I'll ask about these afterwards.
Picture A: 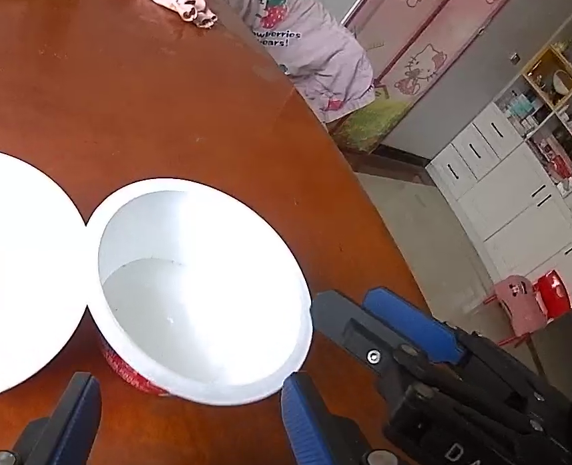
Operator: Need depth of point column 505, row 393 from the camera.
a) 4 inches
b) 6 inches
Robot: b) 6 inches
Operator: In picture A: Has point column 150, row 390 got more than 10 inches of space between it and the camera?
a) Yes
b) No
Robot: b) No
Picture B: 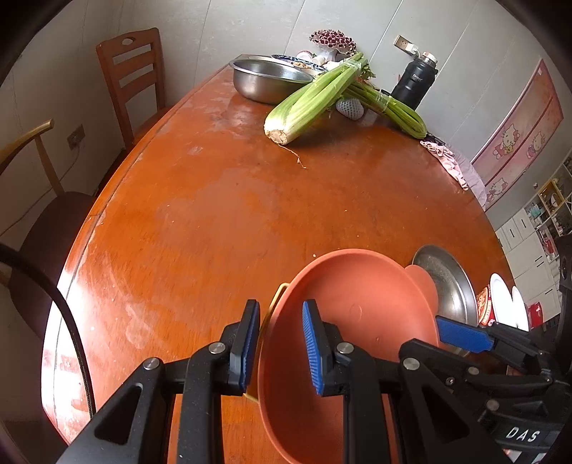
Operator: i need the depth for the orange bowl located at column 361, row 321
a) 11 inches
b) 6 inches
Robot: b) 6 inches
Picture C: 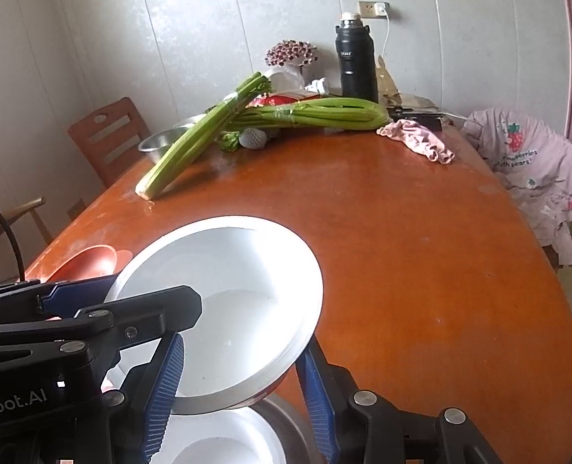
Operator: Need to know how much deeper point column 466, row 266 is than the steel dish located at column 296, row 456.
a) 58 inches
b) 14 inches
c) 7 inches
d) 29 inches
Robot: c) 7 inches
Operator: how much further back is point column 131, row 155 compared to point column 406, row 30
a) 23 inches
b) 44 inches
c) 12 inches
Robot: c) 12 inches
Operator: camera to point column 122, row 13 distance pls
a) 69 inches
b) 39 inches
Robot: b) 39 inches
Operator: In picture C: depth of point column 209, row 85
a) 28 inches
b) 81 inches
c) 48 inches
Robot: c) 48 inches
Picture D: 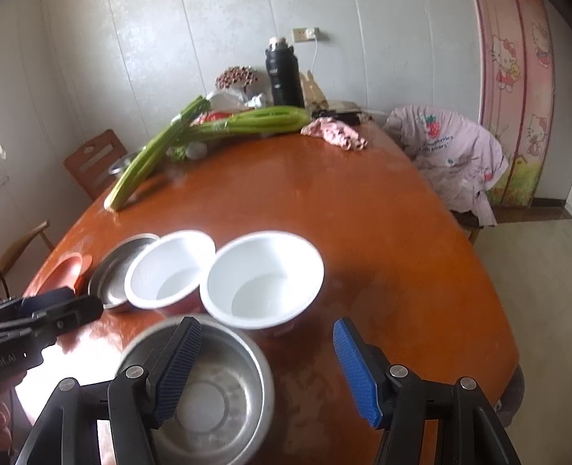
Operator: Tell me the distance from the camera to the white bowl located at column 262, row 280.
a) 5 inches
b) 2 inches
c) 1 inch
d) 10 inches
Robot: d) 10 inches
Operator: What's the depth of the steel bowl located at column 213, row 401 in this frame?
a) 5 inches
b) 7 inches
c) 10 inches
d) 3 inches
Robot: b) 7 inches
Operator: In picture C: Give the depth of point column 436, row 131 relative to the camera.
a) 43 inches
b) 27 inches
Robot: b) 27 inches
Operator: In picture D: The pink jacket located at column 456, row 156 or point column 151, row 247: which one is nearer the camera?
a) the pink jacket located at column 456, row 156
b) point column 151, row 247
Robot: b) point column 151, row 247
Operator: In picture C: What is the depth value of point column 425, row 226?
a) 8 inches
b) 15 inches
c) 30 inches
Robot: b) 15 inches
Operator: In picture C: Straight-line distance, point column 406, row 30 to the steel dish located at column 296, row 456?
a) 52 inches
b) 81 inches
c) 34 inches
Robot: a) 52 inches
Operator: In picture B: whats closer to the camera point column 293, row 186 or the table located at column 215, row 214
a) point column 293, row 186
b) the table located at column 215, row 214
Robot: b) the table located at column 215, row 214
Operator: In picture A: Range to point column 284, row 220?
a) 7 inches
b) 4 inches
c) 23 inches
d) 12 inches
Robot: d) 12 inches
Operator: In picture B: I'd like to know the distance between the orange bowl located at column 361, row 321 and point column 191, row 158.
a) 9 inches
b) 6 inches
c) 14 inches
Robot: a) 9 inches
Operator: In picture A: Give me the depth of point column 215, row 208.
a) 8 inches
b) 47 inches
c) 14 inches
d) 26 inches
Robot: a) 8 inches
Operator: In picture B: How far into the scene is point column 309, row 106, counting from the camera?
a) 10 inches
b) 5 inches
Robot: a) 10 inches
